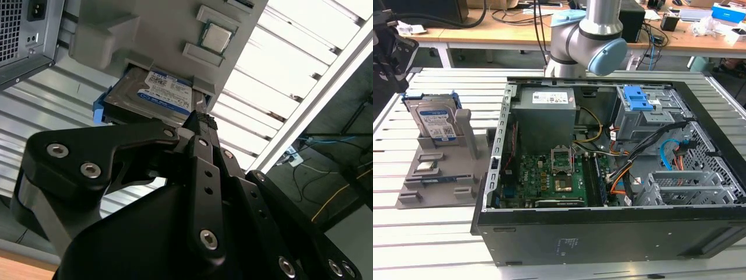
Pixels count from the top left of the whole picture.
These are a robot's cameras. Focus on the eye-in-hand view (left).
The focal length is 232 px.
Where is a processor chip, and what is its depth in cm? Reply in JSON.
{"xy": [216, 38], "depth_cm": 29.8}
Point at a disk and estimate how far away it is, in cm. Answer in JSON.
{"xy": [157, 93], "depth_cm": 25.4}
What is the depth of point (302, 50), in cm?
31.9
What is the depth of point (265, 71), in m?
0.337
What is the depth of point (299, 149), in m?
1.343
